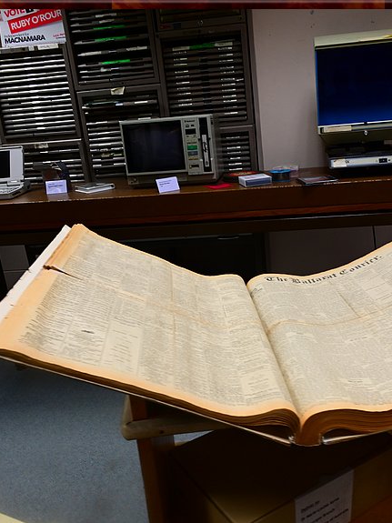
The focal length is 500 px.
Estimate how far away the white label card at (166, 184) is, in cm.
182.0
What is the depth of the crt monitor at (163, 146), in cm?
190.8
